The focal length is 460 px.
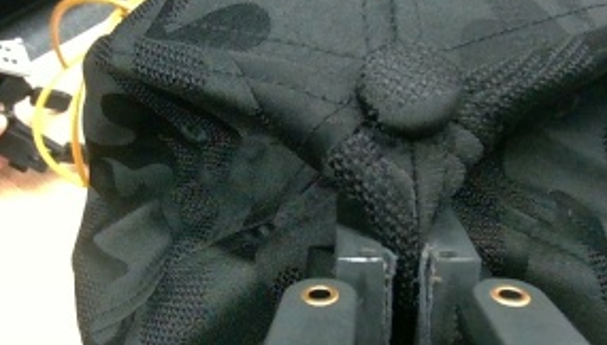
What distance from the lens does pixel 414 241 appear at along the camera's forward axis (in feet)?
0.260

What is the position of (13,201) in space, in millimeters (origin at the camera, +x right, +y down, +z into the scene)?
(-306, 31, 518)

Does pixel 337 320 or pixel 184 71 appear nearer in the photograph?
pixel 337 320

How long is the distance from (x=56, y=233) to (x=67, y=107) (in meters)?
0.158

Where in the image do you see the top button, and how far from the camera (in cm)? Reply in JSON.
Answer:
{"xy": [412, 90], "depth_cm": 7.8}

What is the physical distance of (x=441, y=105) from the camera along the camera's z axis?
0.078m

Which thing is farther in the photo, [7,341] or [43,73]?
[43,73]

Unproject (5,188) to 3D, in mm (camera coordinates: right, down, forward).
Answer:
(-320, 18, 529)

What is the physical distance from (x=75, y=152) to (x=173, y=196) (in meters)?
0.426

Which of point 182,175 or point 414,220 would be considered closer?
point 414,220

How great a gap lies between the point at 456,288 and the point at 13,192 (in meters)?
0.563

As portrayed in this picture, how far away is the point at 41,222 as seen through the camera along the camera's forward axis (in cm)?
50.1

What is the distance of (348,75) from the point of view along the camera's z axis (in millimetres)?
84

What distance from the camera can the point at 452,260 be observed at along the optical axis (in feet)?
0.240

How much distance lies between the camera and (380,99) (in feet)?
0.260

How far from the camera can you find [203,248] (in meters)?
0.098

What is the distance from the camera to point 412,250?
0.261 ft

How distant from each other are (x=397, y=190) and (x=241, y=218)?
1.39 inches
